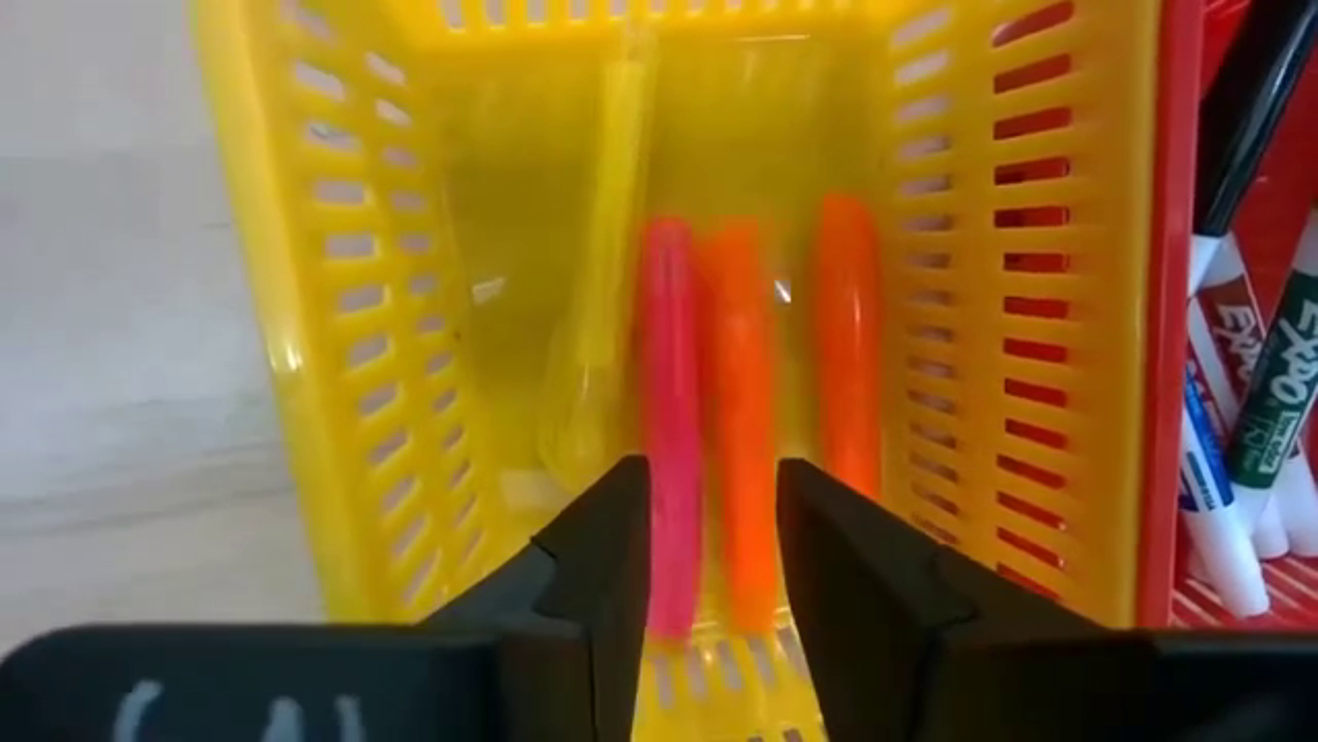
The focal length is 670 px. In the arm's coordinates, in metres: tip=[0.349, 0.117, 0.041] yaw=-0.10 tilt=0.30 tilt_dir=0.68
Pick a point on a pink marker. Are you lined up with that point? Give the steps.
Pink marker: pixel (664, 413)
Spot straight below the gripper: (694, 461)
Error right in the picture ~ -0.006 m
Error up in the picture ~ 0.009 m
Picture right, in the arm's axes = (cos(yaw), sin(yaw)) = (cos(-0.10), sin(-0.10)) = (0.995, -0.100)
Picture up, in the arm's axes = (-sin(yaw), cos(yaw)) = (0.100, 0.995)
Move = error right * picture right + error up * picture up = -0.006 * (0.995, -0.100) + 0.009 * (0.100, 0.995) = (-0.005, 0.010) m
New position = tip + move = (0.349, 0.117) + (-0.005, 0.010) = (0.344, 0.127) m
Length of the move = sqrt((-0.005)**2 + 0.010**2) = 0.011 m
Lined up (within 0.02 m)? 0.011 < 0.02, so yes
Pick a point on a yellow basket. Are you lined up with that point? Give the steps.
Yellow basket: pixel (309, 353)
Spot straight below the gripper: (694, 461)
Error right in the picture ~ -0.056 m
Error up in the picture ~ 0.027 m
Picture right, in the arm's axes = (cos(yaw), sin(yaw)) = (cos(-0.10), sin(-0.10)) = (0.995, -0.100)
Picture up, in the arm's axes = (-sin(yaw), cos(yaw)) = (0.100, 0.995)
Move = error right * picture right + error up * picture up = -0.056 * (0.995, -0.100) + 0.027 * (0.100, 0.995) = (-0.053, 0.032) m
New position = tip + move = (0.349, 0.117) + (-0.053, 0.032) = (0.296, 0.149) m
Length of the move = sqrt((-0.053)**2 + 0.032**2) = 0.062 m
Lined up (within 0.02 m)? 0.062 >= 0.02, so no
